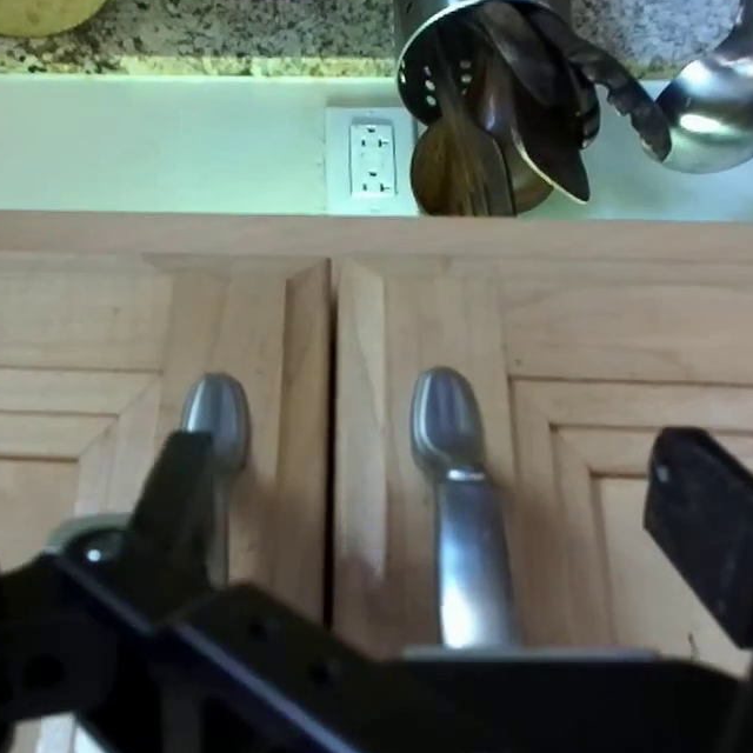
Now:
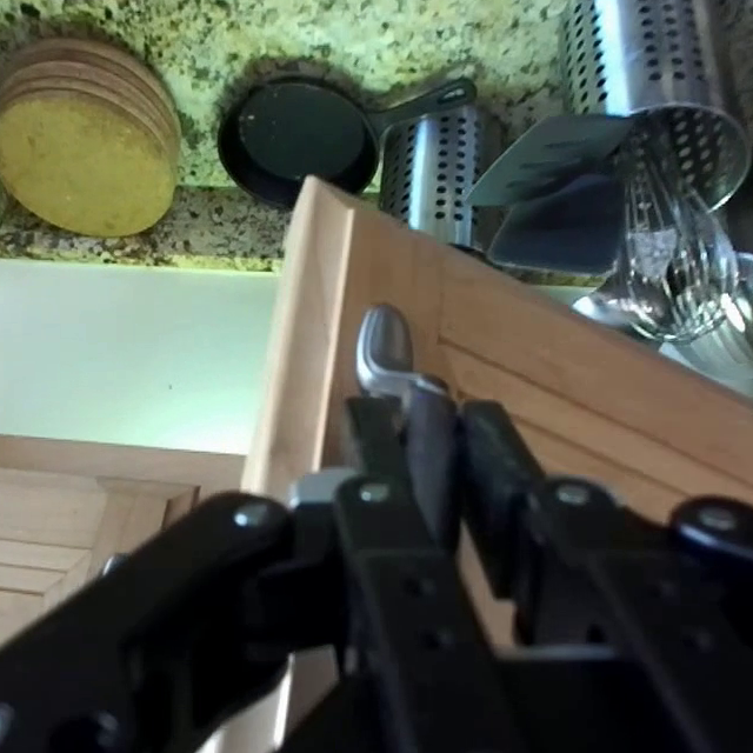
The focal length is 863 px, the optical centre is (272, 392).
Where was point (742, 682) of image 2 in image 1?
on the gripper
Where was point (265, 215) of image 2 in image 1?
[235, 4]
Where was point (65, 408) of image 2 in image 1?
hidden
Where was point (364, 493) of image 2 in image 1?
on the gripper
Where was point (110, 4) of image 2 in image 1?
out of view
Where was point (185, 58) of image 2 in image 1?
out of view
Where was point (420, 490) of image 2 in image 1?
moved
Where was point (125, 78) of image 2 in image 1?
out of view
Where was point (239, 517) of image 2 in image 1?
on the gripper
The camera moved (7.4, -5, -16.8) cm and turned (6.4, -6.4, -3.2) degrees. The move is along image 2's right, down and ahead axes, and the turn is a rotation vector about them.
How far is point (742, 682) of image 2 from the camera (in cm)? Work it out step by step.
Match in image 1: it moves with the camera, so can't triangulate
Depth by eye: about 8.2 cm
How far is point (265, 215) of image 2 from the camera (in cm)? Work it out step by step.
Match in image 1: (235, 4)
Lens distortion: small
With the camera's turn undone = (235, 4) rotated by (-6.4, 6.4, 3.2) degrees = (349, 115)
Parallax in y = 115 - 215 = -100 px
Pixels from centre = 115 - 392 = -277 px
Depth = (focal length * move down - pixels from centre * move ahead) / parallax = (863 * (-5) - (-277) * (-16.8)) / (-100) = (-4315 - 4653.6) / (-100) = -8968.6 / (-100) = 89.7 cm
